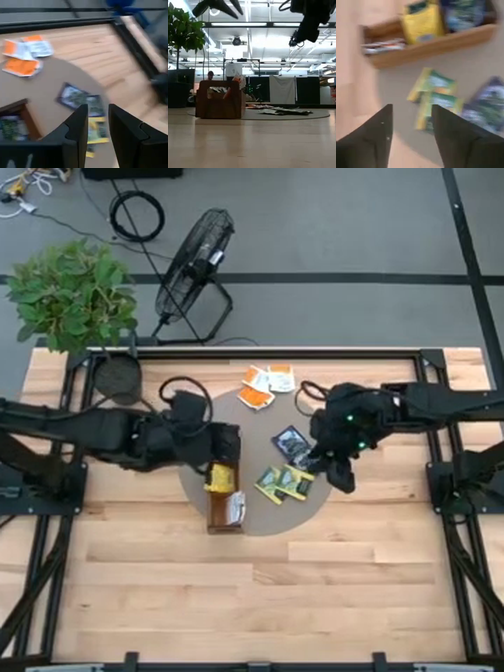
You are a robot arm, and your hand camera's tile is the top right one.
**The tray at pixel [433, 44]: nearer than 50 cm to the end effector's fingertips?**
Yes

